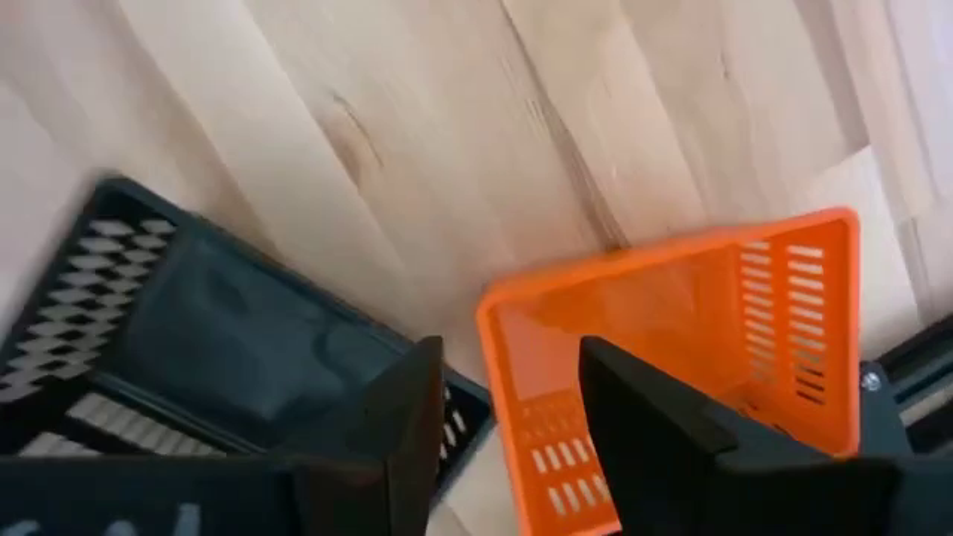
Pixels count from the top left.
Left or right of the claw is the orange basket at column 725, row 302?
right
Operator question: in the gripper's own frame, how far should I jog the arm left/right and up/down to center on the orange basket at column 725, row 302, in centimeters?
right: 11.6 cm; down: 4.5 cm
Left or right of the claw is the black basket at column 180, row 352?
left
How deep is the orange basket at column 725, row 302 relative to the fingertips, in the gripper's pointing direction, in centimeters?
12.5 cm
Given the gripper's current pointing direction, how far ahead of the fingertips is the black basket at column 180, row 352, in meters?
0.089 m
